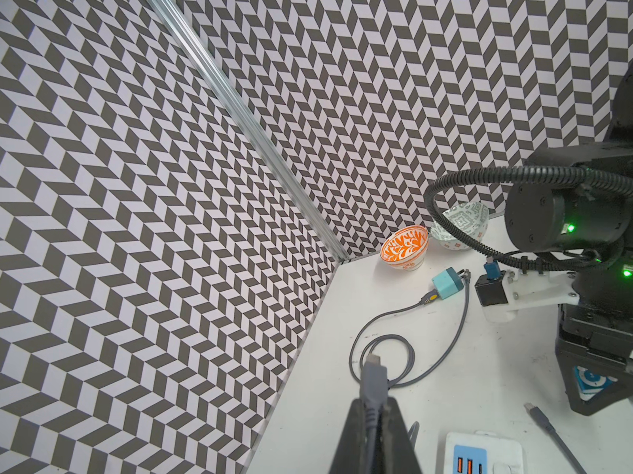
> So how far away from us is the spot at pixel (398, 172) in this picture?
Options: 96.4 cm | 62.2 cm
62.2 cm
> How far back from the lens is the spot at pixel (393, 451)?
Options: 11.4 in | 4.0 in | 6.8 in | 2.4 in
2.4 in
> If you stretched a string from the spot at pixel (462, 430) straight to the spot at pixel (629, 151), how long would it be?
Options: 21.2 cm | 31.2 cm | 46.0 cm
31.2 cm
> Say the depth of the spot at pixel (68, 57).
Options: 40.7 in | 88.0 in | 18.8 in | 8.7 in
18.8 in
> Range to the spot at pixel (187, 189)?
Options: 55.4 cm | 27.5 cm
55.4 cm
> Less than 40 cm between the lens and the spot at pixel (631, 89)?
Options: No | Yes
Yes
